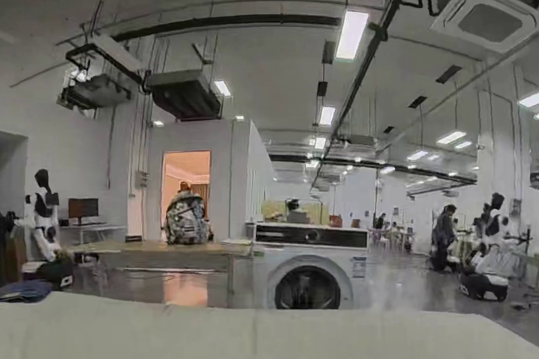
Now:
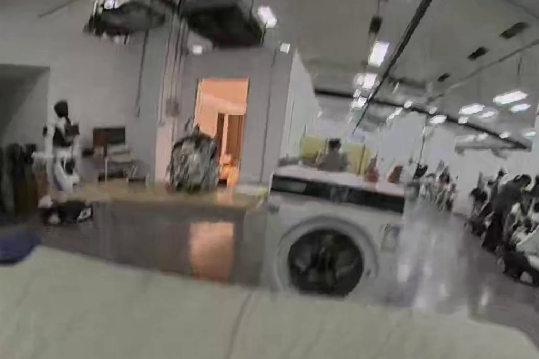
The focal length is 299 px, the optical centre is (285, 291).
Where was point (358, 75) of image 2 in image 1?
[310, 137]
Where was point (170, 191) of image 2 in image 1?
[168, 245]
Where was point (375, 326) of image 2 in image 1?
[360, 322]
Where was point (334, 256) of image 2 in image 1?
[312, 295]
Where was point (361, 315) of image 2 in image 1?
[347, 317]
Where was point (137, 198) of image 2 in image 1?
[141, 249]
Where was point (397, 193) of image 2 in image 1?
[362, 230]
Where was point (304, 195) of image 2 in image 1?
[281, 241]
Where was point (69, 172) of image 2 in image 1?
[50, 239]
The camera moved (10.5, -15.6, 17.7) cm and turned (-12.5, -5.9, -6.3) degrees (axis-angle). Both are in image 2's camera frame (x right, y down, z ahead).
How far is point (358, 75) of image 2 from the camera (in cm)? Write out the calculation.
Same point in image 1: (310, 137)
Lens distortion: too large to triangulate
Depth by eye ~ 587.7 cm
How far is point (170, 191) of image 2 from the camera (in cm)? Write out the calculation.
Same point in image 1: (168, 245)
Lens distortion: too large to triangulate
Depth by eye ~ 119.9 cm
